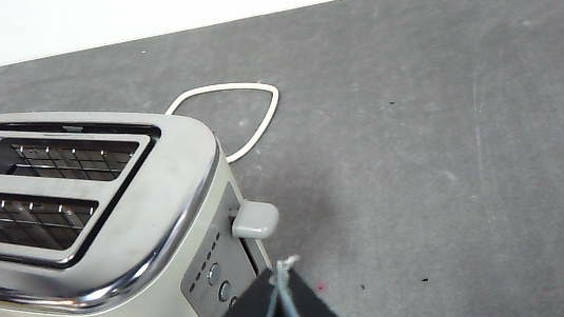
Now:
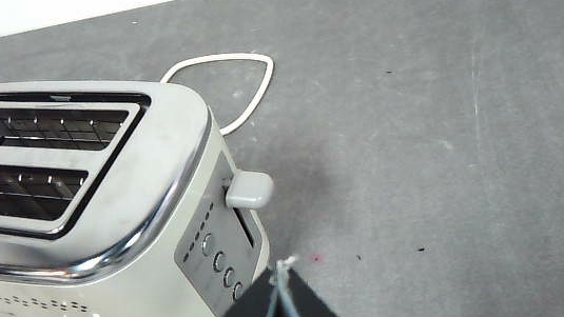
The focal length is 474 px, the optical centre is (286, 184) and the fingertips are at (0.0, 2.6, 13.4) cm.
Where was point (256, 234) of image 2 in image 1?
[261, 263]
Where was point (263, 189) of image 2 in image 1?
[269, 220]
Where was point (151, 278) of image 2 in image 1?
[158, 308]
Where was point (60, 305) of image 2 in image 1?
out of view
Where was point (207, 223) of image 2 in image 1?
[213, 253]
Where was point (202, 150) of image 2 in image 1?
[210, 181]
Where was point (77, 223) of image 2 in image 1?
[87, 253]
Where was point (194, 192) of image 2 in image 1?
[202, 222]
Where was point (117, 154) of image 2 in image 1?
[127, 185]
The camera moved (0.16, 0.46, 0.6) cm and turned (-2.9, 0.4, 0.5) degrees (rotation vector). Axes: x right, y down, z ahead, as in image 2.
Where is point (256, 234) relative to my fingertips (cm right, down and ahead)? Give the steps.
Match in image 1: (261, 263)
Lens distortion: small
With the camera's turn undone = (261, 263) rotated by (2.9, -0.4, -0.5) degrees = (258, 239)
Parallax in y = 239 − 234 = 5 px, too small to triangulate
Depth ≈ 37.1 cm
Right of the camera = (x − centre x) × depth ÷ focal length = (256 − 286) × 37.1 ÷ 474 = -2.3 cm
Down from the camera = (y − centre y) × depth ÷ focal length = (234 − 184) × 37.1 ÷ 474 = 3.9 cm
From the fingertips = (right, down, depth) − fingertips = (-2.3, 3.9, 37.1) − (0.0, 2.6, 13.4) = (-2.3, 1.3, 23.7) cm
Between the fingers? no
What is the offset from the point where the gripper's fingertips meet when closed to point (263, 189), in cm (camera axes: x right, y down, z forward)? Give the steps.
Match in image 1: (269, 220)
Lens distortion: small
With the camera's turn undone = (269, 220) rotated by (2.9, -0.4, -0.5) degrees = (266, 196)
Parallax in y = 196 − 189 = 7 px, too small to triangulate
Depth ≈ 31.1 cm
Right of the camera = (x − centre x) × depth ÷ focal length = (263 − 286) × 31.1 ÷ 474 = -1.5 cm
Down from the camera = (y − centre y) × depth ÷ focal length = (189 − 184) × 31.1 ÷ 474 = 0.3 cm
From the fingertips = (right, down, depth) − fingertips = (-1.5, 0.3, 31.1) − (0.0, 2.6, 13.4) = (-1.5, -2.3, 17.7) cm
Between the fingers? no
